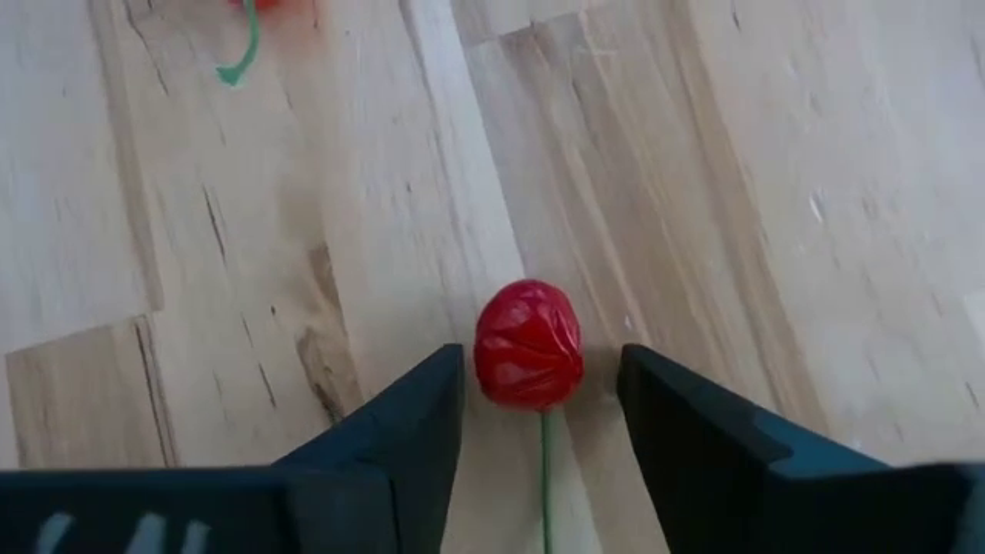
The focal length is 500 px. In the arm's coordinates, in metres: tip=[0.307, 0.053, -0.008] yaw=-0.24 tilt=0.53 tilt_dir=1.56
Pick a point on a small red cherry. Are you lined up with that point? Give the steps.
Small red cherry: pixel (528, 342)
Going straight down, the gripper lands at: (548, 365)
Error right in the picture ≈ -0.003 m
Error up in the picture ≈ 0.004 m
Picture right, in the arm's axes = (cos(yaw), sin(yaw)) = (cos(-0.24), sin(-0.24)) = (0.971, -0.238)
Picture up, in the arm's axes = (-sin(yaw), cos(yaw)) = (0.238, 0.971)
Move = error right × picture right + error up × picture up = -0.003 × (0.971, -0.238) + 0.004 × (0.238, 0.971) = (-0.002, 0.005) m
New position = tip + move = (0.307, 0.053) + (-0.002, 0.005) = (0.305, 0.058) m
Distance to move = √((-0.002)² + 0.005²) = 0.005 m
Lined up (within 0.02 m)? 0.005 < 0.02, so yes
